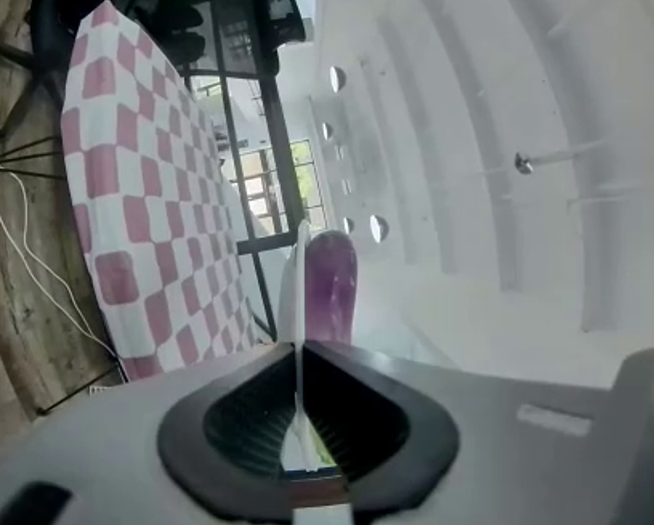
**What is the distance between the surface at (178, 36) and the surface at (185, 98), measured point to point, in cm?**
38.8 centimeters

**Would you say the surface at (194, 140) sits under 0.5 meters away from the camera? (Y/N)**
N

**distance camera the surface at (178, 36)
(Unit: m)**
0.582 meters

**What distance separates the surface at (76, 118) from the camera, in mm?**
234 millimeters

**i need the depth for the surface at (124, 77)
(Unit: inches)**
11.1 inches

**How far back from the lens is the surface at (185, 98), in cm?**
56.4 centimeters

